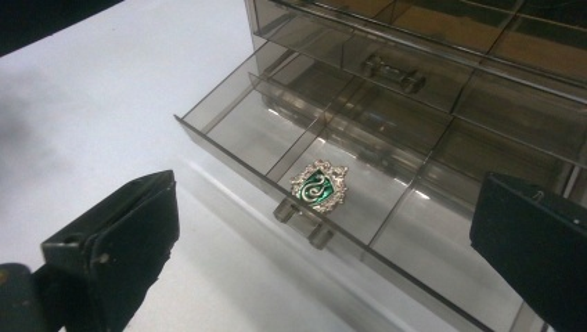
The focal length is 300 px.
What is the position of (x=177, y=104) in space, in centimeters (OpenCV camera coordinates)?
(-11.3, -6.0, 29.4)

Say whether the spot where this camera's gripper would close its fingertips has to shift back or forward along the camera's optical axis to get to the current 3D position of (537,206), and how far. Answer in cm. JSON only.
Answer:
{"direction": "back", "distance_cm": 4.5}

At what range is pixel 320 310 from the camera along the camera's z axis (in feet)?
0.579

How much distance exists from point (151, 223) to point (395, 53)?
0.147 metres

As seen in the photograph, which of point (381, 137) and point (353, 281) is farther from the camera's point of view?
point (381, 137)

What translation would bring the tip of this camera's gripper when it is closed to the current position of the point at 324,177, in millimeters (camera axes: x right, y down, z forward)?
(10, 1, 69)

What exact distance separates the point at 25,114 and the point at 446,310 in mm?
396

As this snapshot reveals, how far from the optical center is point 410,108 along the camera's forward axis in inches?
7.03

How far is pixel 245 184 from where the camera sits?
233 millimetres

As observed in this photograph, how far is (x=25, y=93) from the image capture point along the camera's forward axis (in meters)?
0.323

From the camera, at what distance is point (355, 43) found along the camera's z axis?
17.4cm

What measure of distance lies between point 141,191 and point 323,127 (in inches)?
7.31

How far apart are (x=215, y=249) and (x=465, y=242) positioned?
0.541ft

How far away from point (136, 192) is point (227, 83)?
0.166 metres

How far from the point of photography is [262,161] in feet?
0.804

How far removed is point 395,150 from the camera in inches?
8.19

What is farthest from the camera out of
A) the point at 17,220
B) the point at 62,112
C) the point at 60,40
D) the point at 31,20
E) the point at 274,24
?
the point at 31,20

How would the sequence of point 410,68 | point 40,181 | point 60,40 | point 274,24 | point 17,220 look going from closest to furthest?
point 410,68
point 274,24
point 17,220
point 40,181
point 60,40

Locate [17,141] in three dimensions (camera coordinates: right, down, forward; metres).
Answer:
(-0.257, -0.022, 0.279)

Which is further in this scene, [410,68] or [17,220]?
[17,220]

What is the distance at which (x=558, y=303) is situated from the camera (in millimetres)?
63

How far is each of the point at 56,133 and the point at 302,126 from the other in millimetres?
233

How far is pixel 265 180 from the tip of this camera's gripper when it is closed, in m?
0.065

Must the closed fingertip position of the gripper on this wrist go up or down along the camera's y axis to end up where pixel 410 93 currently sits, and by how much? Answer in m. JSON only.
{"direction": "up", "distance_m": 0.046}

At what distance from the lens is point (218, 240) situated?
20.8 centimetres

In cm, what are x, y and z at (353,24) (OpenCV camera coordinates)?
(3.4, -7.9, 16.8)

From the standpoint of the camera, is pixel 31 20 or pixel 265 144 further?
pixel 31 20
